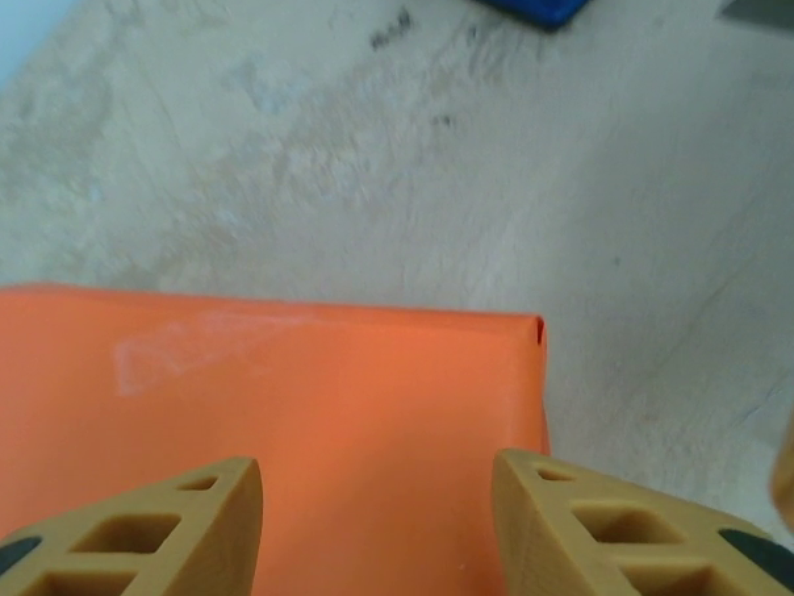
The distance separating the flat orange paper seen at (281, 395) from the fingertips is 0.049 m.
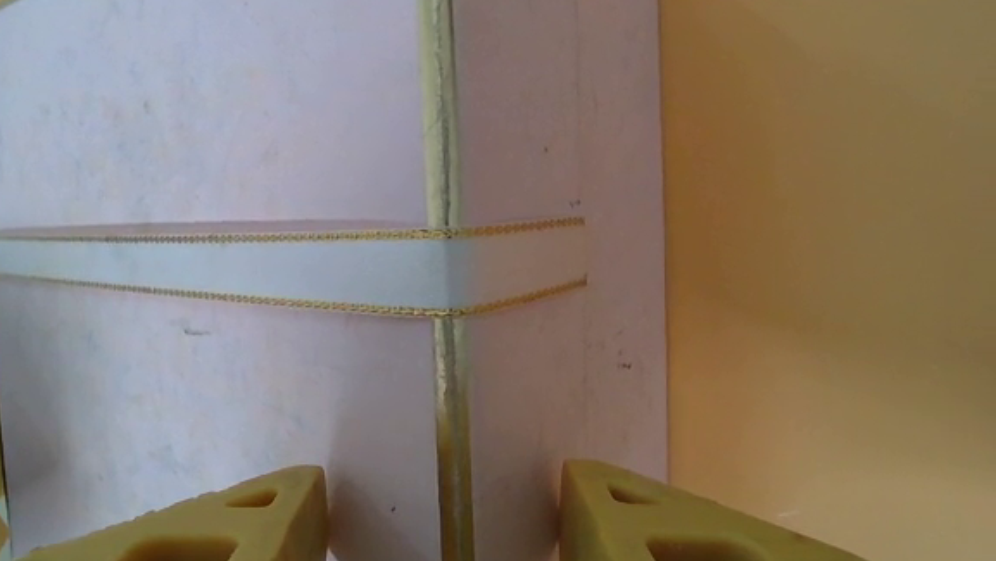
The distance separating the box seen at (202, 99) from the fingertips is 0.068 m.
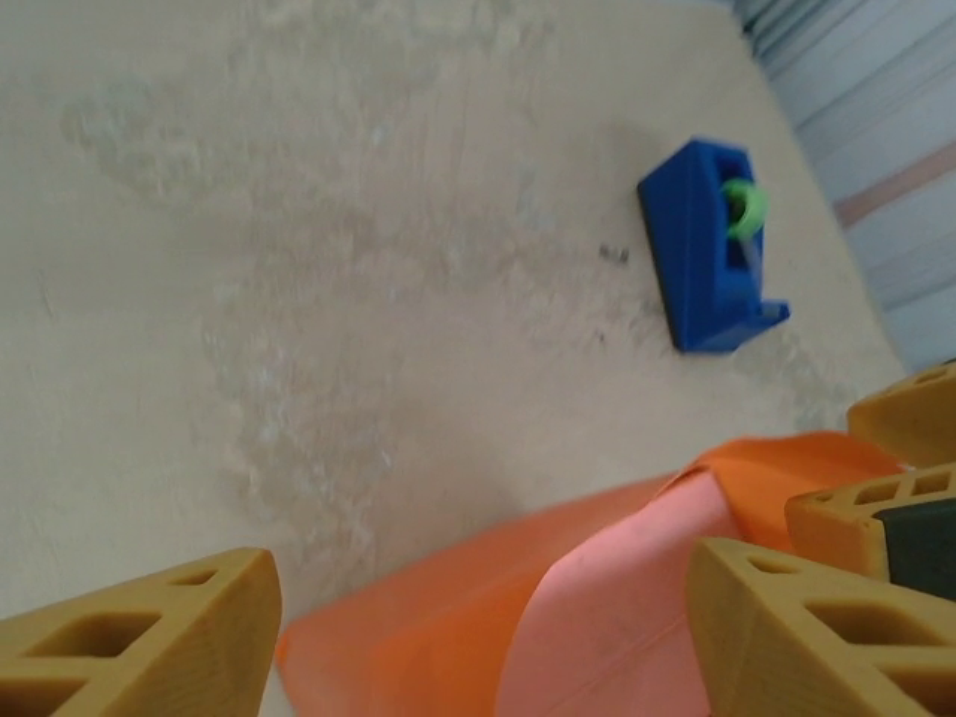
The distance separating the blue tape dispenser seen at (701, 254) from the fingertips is 0.389 m.
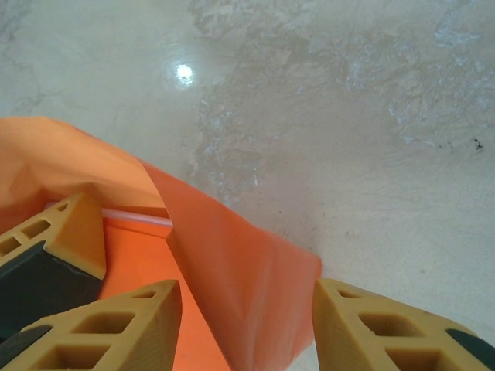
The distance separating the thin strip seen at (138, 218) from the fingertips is 0.076 m.
